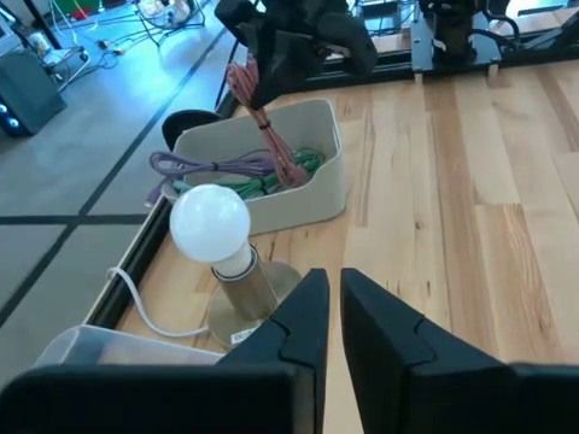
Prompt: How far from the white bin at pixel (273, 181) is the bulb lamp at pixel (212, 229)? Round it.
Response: 21 cm

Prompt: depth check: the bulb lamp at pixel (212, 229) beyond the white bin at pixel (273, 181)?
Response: No

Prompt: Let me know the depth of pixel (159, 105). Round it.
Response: 279 cm

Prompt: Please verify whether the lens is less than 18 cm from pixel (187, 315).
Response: No

